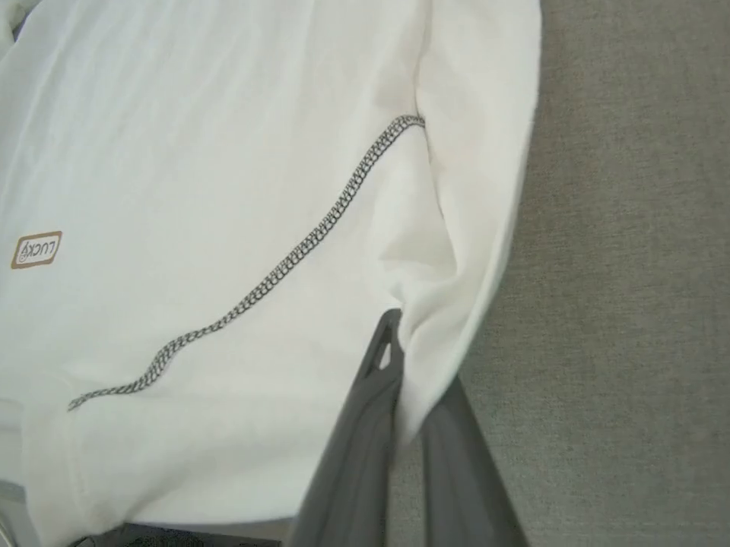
From where the picture was taken, pixel (550, 100) is about 16.2 centimeters away.
The distance of pixel (709, 465) from pixel (393, 33) is about 22.8 centimeters.
The z-distance from the camera to pixel (394, 95) is 16.7 centimeters.
Looking through the camera, pixel (709, 465) is about 11.6 centimeters away.
Seen from the camera, pixel (47, 516) lies at a depth of 17.5 centimeters.
